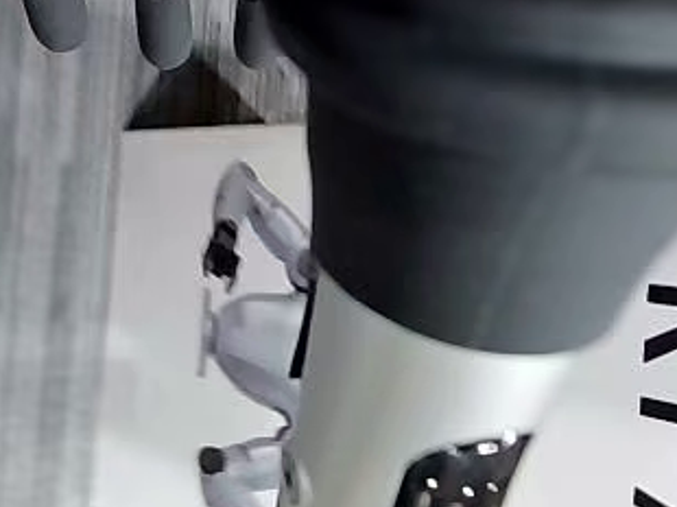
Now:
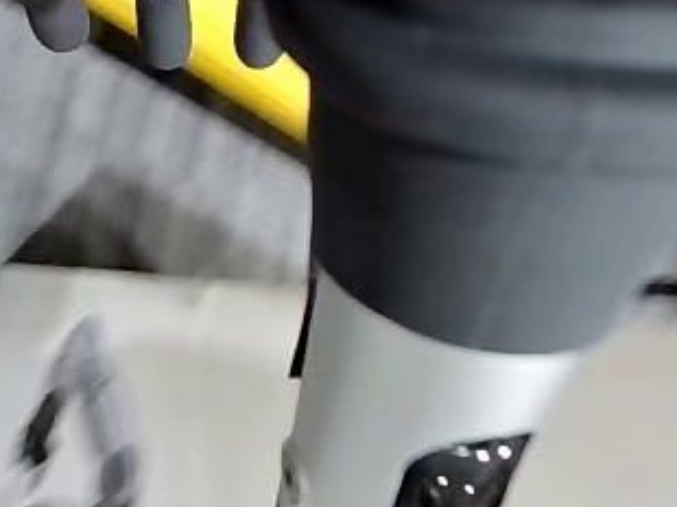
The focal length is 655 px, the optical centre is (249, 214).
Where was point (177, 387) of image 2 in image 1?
hidden
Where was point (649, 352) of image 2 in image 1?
out of view
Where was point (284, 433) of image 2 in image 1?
hidden
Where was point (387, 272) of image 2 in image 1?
on the gripper
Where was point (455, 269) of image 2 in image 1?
on the gripper
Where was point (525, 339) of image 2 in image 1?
on the gripper
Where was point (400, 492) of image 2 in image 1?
on the gripper
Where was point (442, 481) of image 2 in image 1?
on the gripper
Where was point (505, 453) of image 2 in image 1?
on the gripper
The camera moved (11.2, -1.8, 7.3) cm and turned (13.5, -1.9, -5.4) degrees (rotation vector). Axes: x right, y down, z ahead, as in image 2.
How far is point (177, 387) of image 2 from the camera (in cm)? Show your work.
In image 1: hidden, so can't triangulate
Depth by eye ~ 42.3 cm
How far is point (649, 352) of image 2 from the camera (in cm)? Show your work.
In image 1: out of view, so can't triangulate
Depth by eye ~ 25.8 cm
